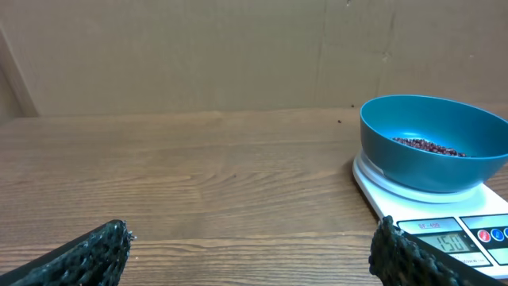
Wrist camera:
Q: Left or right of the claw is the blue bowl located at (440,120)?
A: For the blue bowl located at (440,120), it's right.
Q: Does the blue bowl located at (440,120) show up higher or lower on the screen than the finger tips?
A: In the photo, the blue bowl located at (440,120) appears higher than the finger tips.
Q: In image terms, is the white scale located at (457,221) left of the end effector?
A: Nope
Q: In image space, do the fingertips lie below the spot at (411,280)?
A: Nope.
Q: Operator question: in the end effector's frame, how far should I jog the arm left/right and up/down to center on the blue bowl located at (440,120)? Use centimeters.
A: Move 27.1 cm right and 6.1 cm down.
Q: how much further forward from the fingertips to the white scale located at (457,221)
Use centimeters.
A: Approximately 14.6 cm.
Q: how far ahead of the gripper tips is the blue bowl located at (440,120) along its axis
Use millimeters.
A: 281 mm more.
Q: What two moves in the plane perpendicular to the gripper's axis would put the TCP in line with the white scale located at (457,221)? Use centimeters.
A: Go 22.5 cm right and 12.9 cm down.
